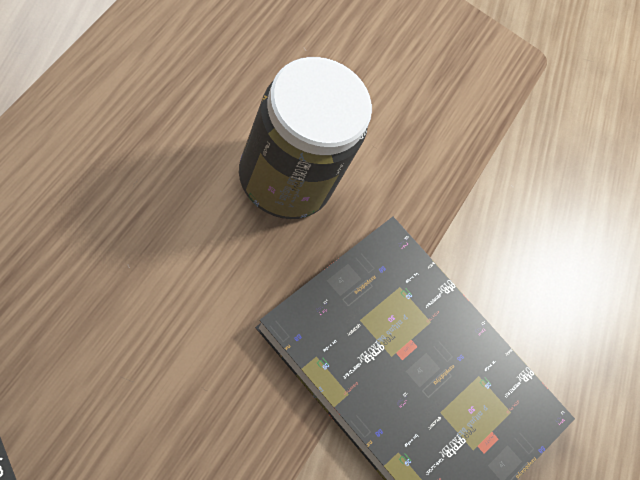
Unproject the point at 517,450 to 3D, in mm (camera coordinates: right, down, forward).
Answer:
(140, 149, 651)

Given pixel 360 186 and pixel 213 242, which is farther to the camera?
pixel 360 186

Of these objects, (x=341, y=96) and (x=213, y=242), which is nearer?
(x=341, y=96)

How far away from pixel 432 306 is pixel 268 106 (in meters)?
0.194

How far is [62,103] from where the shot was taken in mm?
690

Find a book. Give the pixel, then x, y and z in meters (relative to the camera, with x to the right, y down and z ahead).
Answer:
(413, 367), at (0.067, 0.091, 0.657)

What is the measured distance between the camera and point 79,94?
697mm

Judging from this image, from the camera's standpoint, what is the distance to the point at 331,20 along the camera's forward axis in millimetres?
785

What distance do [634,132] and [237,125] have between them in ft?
1.182

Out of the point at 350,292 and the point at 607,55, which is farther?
the point at 607,55

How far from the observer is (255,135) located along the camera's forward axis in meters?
0.638

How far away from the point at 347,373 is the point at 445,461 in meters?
0.091

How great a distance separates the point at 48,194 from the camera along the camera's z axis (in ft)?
2.161

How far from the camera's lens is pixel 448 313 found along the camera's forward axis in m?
0.681

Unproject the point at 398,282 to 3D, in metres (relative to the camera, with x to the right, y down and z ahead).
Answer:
(0.058, 0.032, 0.681)

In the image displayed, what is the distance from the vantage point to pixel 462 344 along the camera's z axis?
0.674 meters

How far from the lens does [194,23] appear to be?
74.8 cm

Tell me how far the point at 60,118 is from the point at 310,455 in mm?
308
